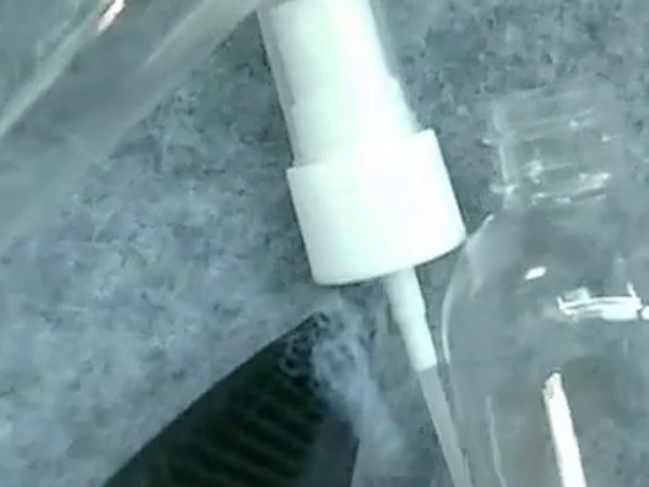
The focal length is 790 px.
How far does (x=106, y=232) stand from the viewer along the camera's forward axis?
0.404ft

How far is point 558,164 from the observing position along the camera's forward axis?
127mm

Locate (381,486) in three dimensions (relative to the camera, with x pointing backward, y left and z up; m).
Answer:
(-0.134, -0.010, -0.040)

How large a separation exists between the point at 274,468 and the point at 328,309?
0.112 ft

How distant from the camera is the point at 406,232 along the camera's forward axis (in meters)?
0.106

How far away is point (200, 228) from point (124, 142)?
0.055 ft

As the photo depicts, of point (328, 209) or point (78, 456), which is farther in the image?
point (78, 456)

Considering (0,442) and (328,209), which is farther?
(0,442)

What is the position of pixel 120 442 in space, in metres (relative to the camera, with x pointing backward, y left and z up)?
(-0.129, 0.031, -0.030)

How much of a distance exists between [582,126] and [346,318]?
49mm

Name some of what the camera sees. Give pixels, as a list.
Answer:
- clear uncapped bottle [602, 371]

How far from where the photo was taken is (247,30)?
119mm

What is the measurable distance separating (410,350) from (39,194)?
0.059 metres

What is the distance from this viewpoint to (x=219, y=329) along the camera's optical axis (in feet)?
0.418

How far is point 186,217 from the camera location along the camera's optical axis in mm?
124

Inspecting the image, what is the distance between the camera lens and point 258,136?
0.402ft

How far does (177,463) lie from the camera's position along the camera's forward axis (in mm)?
96
